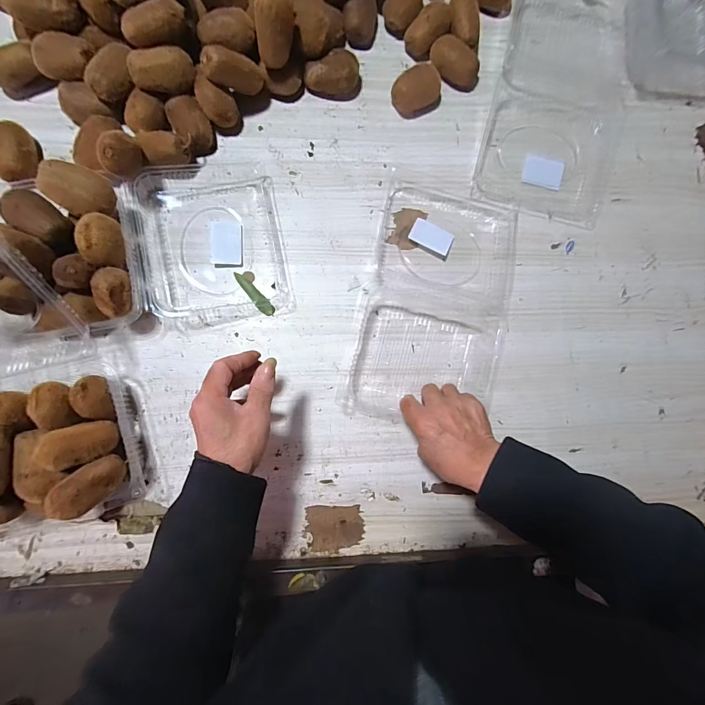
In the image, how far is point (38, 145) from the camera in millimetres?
494

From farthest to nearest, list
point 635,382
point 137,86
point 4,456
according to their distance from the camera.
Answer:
point 635,382 > point 137,86 > point 4,456

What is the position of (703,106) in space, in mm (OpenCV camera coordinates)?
(546, -383, 572)

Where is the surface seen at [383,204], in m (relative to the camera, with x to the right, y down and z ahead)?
(0.045, -0.213, 0.530)

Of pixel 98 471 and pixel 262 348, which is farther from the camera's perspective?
pixel 262 348

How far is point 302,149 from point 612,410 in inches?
22.94

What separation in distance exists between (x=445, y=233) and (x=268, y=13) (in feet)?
1.10

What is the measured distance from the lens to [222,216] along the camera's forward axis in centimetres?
50.9

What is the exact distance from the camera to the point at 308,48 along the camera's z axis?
484mm

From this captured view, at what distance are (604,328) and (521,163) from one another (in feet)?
0.90

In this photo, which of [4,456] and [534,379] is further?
[534,379]

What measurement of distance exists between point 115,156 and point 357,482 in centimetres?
49.5

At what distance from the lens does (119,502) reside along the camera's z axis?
46.3 centimetres

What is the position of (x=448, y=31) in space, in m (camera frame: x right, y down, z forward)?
(0.137, -0.457, 0.524)

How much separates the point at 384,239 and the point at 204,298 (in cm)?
26.6

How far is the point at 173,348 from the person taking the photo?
1.635 feet

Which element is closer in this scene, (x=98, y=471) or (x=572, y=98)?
(x=98, y=471)

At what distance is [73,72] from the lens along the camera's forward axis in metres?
0.46

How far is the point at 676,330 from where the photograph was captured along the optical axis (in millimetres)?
540

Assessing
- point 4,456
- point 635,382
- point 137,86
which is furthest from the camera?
point 635,382

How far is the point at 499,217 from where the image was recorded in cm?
53.7

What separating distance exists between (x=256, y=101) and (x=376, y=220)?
24.2 centimetres

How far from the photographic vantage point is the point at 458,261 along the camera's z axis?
532mm
